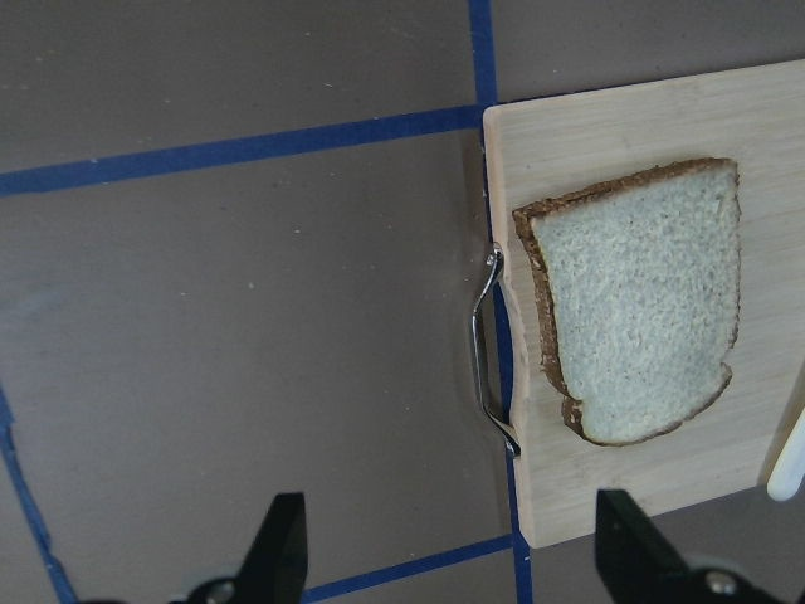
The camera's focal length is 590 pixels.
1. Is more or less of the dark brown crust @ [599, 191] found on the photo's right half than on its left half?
more
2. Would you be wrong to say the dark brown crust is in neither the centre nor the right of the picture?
yes
